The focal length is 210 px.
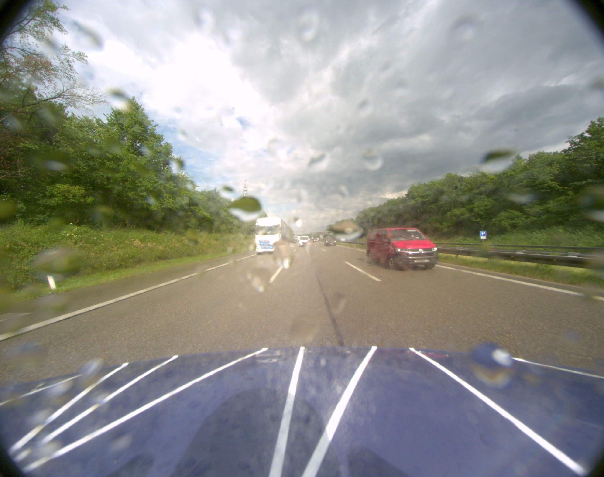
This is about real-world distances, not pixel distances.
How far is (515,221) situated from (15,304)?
170ft

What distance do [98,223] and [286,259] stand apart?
1515cm

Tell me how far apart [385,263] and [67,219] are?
2091 cm

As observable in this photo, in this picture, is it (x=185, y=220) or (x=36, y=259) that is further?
(x=185, y=220)

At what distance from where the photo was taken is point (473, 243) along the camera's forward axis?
35271 millimetres

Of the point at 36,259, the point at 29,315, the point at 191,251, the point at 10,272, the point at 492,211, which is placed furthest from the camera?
the point at 492,211

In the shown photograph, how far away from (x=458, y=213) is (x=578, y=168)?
18.0 metres

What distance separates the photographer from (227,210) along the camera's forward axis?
160 ft

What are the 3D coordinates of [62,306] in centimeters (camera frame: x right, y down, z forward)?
(-672, 183, 593)

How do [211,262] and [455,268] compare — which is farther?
[211,262]

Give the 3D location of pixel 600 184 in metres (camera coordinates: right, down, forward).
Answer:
(40.16, -7.60, 28.61)

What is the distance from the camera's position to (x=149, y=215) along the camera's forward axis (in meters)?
23.4

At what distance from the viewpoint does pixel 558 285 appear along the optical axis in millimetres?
6217

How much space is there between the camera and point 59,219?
47.5ft

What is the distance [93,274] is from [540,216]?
5471cm

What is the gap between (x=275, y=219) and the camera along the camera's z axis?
24120 millimetres

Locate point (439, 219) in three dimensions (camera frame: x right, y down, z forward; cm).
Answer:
(3549, -544, 5518)

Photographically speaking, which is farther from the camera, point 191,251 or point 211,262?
point 191,251

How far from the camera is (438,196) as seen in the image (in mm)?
58723

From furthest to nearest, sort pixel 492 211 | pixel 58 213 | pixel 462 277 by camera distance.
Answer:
pixel 492 211 > pixel 58 213 > pixel 462 277

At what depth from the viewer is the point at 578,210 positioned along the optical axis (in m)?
27.6

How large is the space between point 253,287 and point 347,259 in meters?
9.22

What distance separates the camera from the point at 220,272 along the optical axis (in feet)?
36.6
